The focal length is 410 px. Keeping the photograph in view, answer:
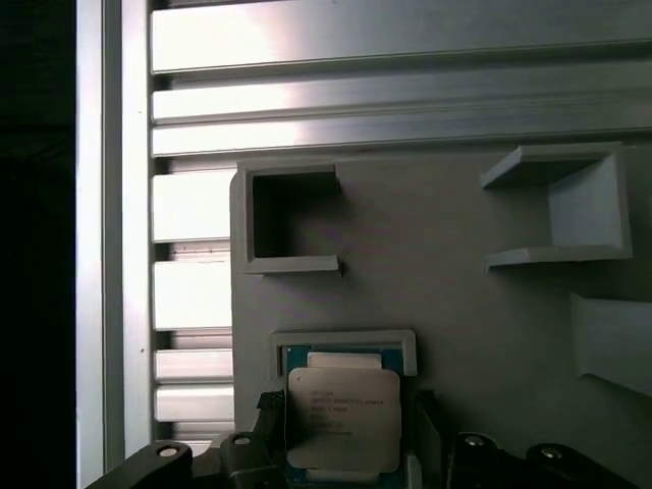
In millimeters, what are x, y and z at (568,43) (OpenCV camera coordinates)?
(109, -92, 178)

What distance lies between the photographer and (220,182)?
0.184 metres

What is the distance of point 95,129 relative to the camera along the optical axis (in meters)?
0.188

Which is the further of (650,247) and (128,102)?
(128,102)

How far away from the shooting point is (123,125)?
0.619 ft

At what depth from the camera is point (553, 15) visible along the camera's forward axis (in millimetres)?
179

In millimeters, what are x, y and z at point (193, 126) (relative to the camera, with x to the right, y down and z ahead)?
(-61, -57, 187)

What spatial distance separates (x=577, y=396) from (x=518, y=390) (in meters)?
0.024

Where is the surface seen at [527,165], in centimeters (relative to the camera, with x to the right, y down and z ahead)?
(6.9, -2.8, 13.7)

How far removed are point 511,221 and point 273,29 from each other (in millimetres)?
138

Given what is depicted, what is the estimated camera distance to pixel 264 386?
167 mm

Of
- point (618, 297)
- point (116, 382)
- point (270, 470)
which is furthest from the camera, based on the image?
point (116, 382)

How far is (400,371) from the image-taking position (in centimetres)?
15.6

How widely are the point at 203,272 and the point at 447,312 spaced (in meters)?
0.108

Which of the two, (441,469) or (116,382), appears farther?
(116,382)

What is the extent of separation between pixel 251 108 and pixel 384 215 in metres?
0.079

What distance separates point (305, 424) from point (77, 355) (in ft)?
0.362

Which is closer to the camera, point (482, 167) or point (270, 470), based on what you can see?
point (270, 470)

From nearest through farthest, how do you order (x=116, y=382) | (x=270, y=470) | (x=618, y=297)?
(x=270, y=470), (x=618, y=297), (x=116, y=382)

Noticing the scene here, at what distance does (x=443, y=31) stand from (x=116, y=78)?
0.154m

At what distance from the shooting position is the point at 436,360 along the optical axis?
0.167 metres

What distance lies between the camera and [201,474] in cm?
10.0

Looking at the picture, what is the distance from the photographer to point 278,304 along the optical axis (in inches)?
6.79
